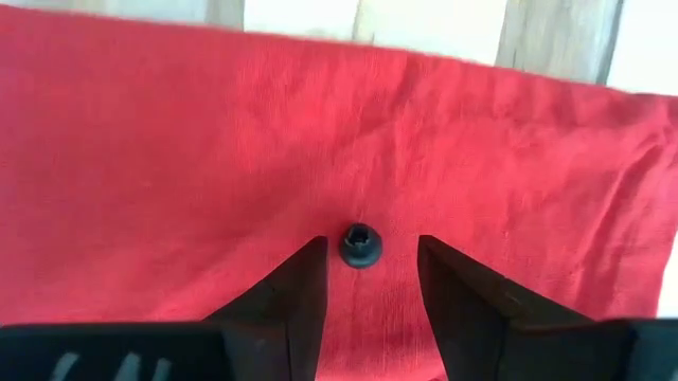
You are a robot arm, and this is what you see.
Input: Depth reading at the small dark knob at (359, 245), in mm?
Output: 112
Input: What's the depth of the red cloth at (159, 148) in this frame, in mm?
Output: 108
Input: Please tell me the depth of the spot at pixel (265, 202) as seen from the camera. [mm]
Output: 114
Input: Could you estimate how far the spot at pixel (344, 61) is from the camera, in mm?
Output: 107
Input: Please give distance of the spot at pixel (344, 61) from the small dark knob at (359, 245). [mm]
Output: 58
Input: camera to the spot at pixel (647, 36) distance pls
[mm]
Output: 122
